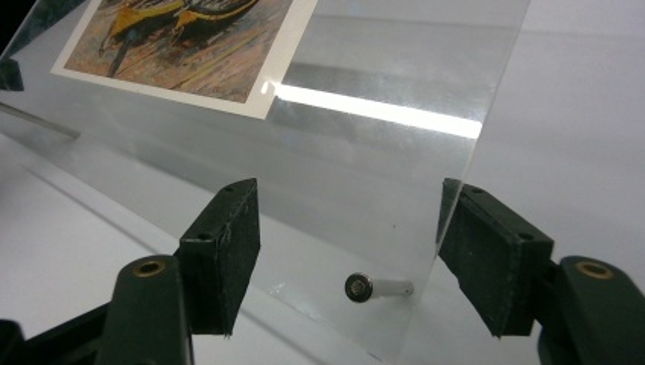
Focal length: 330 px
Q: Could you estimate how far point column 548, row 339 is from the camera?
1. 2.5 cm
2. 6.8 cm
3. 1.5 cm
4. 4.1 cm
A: 2
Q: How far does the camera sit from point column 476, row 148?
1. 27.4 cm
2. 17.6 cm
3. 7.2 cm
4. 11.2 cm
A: 2
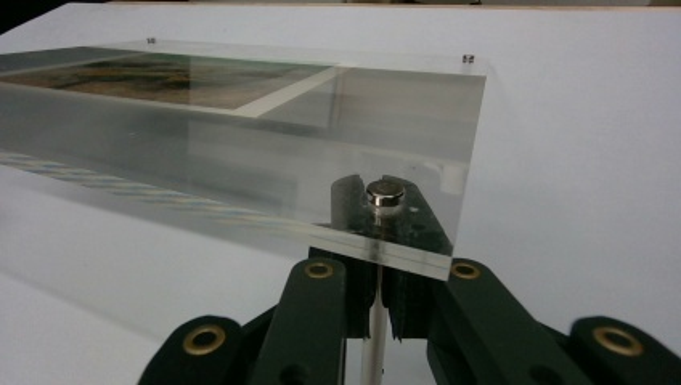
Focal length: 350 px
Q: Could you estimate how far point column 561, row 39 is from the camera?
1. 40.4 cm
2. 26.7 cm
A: 2
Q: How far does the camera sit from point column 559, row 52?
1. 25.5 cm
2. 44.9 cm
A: 1
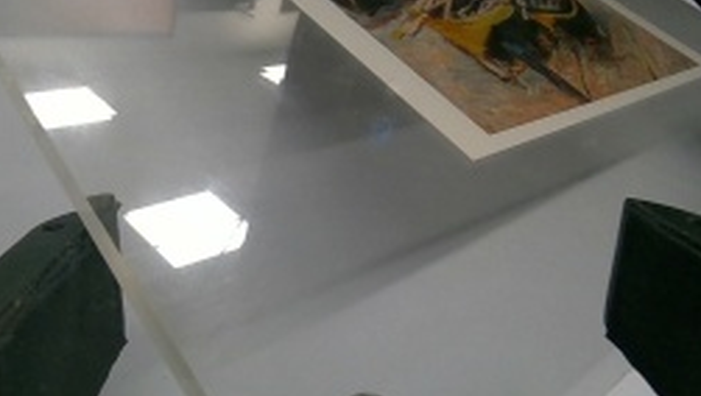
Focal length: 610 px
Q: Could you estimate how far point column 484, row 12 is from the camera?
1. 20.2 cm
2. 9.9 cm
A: 1
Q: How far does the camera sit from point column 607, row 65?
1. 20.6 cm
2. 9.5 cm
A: 1
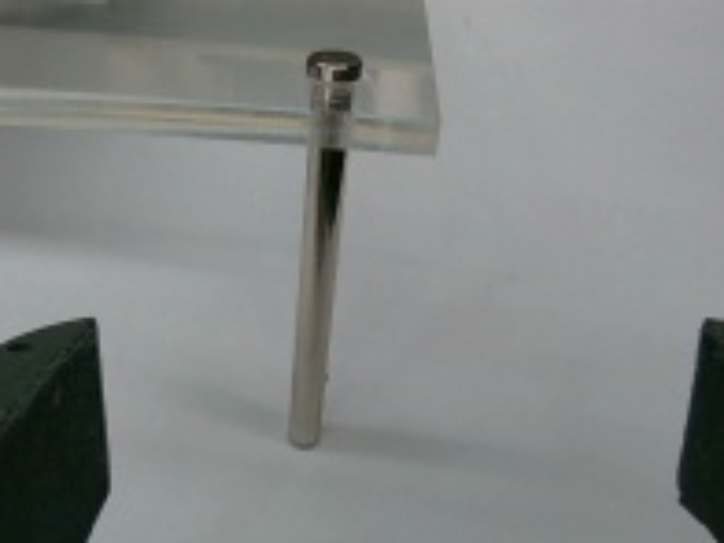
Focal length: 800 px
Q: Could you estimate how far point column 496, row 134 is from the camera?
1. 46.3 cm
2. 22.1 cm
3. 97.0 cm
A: 2
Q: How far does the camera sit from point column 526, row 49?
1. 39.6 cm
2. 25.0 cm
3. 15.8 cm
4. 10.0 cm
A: 2
